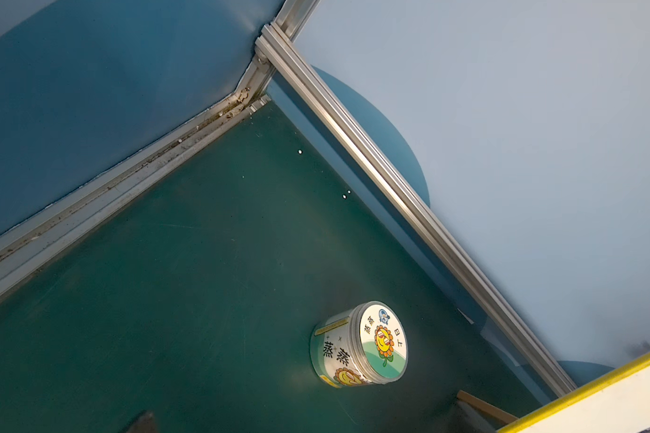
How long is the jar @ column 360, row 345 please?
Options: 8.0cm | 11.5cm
11.5cm
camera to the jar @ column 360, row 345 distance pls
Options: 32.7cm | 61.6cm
32.7cm
